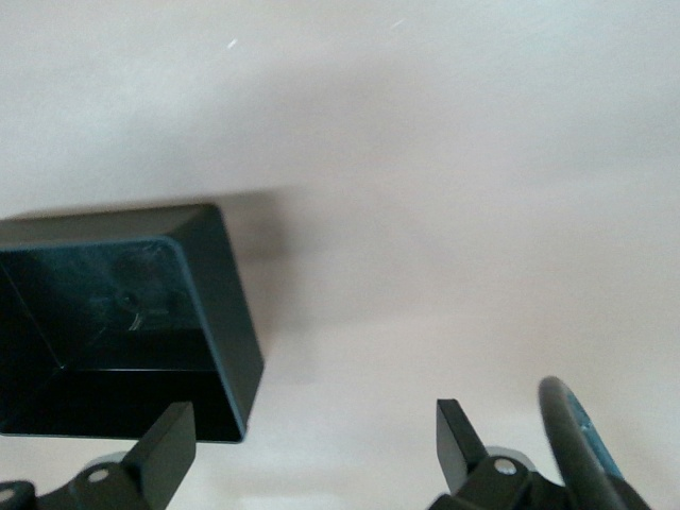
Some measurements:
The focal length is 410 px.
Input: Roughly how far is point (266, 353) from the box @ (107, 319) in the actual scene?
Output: It's about 19.2 cm.
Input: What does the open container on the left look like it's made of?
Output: It looks like dark, smooth plastic.
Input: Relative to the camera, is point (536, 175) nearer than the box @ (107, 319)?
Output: yes
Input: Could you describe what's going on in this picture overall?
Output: A dark, open container sits on a plain, pale surface at the left of the view, casting a soft shadow. Dark gripper parts reach in from the bottom edge, and a curved dark piece rises at the lower right. The rest of the surface is mostly bare.
